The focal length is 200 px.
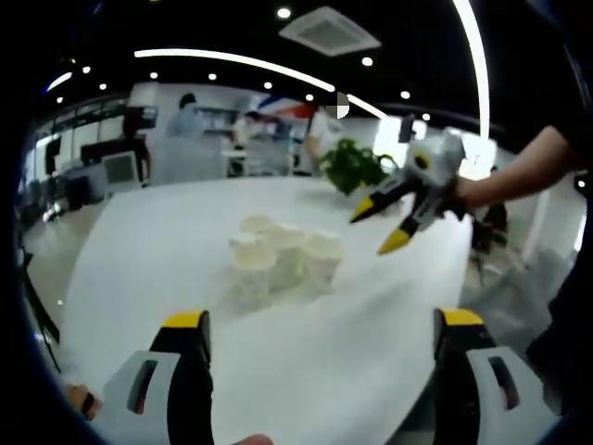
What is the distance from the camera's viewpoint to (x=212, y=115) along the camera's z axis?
3658 millimetres

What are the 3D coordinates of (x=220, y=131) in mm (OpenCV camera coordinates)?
(-2320, -2312, 3913)

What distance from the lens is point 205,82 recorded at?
319.3 centimetres

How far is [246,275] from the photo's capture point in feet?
0.799

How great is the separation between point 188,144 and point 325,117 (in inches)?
43.49

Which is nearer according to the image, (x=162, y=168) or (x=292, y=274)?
(x=292, y=274)

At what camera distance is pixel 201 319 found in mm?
86

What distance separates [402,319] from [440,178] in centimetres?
24.1

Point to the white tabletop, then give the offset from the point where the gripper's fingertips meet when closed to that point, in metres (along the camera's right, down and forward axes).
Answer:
[371, 362], offset (0.077, 0.133, 0.094)

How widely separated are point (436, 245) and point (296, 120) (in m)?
5.612

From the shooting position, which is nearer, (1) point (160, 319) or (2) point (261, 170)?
(1) point (160, 319)

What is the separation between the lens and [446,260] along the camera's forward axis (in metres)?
0.544

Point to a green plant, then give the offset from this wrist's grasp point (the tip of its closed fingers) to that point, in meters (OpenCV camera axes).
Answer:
(350, 167), offset (0.142, -0.299, 0.658)

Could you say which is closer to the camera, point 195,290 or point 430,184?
point 430,184

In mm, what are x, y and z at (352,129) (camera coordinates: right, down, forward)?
(1115, -3068, 5562)

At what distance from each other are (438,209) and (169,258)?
509 millimetres

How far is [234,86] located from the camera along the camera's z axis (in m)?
3.727

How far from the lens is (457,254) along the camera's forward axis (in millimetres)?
596

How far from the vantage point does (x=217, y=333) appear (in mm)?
219
